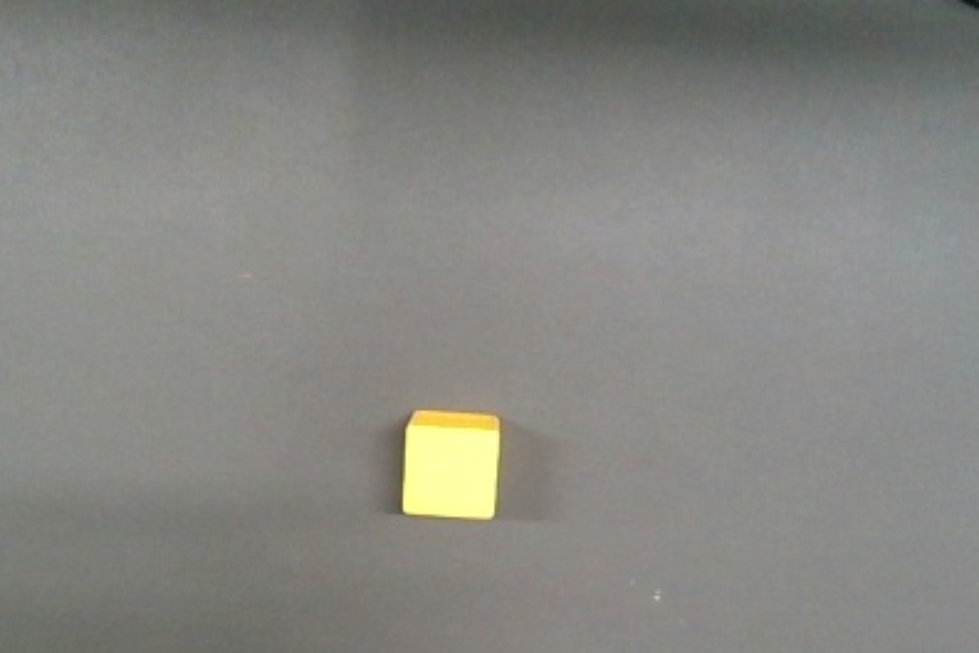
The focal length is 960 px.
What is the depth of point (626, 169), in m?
0.54
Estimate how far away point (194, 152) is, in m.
0.54
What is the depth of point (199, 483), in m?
0.58
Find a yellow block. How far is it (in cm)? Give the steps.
Position in the image: (451, 448)
Edge pixels: (406, 462), (495, 467)
Size in the image = sqrt((495 - 406)^2 + (467 - 462)^2) = 89 px
Physical size ≈ 4.8 cm
Distance from the camera = focal length * physical size / size in the image = 960 * 4.8 / 89 = 51.8 cm
